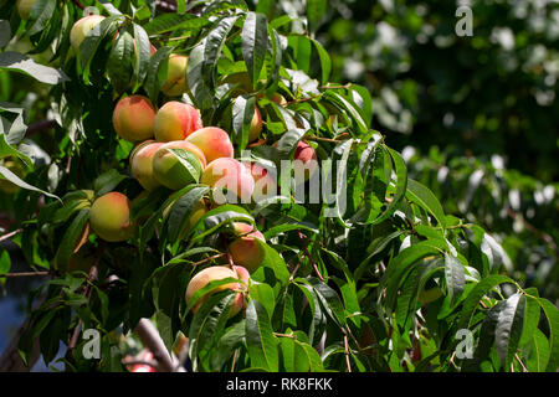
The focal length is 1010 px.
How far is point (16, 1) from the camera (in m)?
1.604
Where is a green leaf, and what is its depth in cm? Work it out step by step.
Pixel: (255, 44)
Endpoints: (254, 86), (255, 13)
Apparent size = √((255 - 254)² + (86 - 13)²) = 73 px
Real size ≈ 10.1 cm
Distance = focal length × real size / apparent size = 1010 × 10.1 / 73 = 139.7 cm
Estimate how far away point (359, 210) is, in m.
1.400
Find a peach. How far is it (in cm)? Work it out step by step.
Pixel: (219, 276)
Endpoints: (186, 287), (247, 284)
Apparent size = √((247 - 186)² + (287 - 284)²) = 61 px
Real size ≈ 7.5 cm
Distance = focal length × real size / apparent size = 1010 × 7.5 / 61 = 124.2 cm
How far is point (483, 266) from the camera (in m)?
1.455
